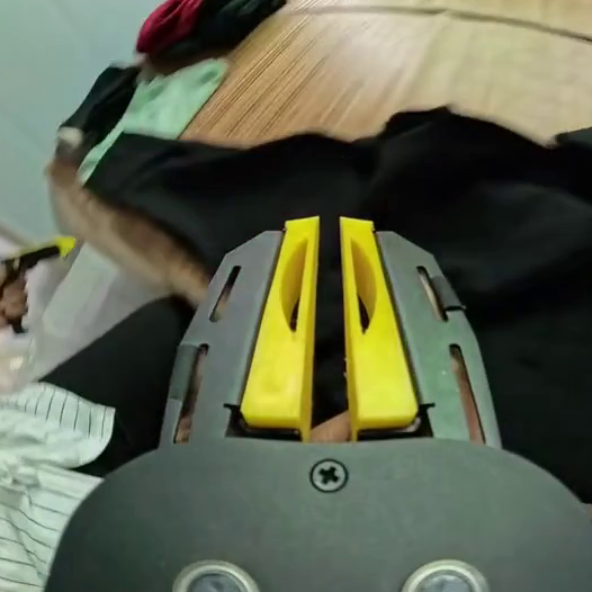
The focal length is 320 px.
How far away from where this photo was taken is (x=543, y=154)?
0.29 metres

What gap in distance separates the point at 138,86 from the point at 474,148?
3.118 feet

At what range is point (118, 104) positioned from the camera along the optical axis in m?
0.74

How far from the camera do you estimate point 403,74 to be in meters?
0.46

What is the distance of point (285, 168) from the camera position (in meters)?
0.45

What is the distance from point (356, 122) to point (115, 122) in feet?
2.40

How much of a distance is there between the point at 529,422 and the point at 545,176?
29.2cm

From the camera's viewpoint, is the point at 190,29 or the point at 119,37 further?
the point at 119,37

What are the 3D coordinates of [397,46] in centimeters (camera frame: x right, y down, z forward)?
(20.7, -51.6, 49.7)

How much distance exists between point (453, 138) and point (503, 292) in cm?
18.2

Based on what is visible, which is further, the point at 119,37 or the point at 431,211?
the point at 119,37

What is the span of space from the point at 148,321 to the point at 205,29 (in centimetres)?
86.2

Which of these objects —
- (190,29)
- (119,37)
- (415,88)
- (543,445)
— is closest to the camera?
(543,445)

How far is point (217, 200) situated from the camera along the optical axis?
19.17 inches

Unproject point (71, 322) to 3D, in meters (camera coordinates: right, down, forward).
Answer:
(-1.289, 0.202, 1.578)

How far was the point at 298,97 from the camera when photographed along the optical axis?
21.24 inches

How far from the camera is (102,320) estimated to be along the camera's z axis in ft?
4.79

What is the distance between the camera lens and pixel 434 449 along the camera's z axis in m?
0.05

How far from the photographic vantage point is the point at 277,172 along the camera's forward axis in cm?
45.6

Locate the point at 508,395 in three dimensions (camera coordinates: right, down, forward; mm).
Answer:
(181, 96, 233)

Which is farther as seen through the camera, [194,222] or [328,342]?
[194,222]

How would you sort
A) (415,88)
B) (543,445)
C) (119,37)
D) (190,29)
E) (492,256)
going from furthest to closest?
1. (119,37)
2. (190,29)
3. (415,88)
4. (492,256)
5. (543,445)

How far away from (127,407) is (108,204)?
1.550 feet
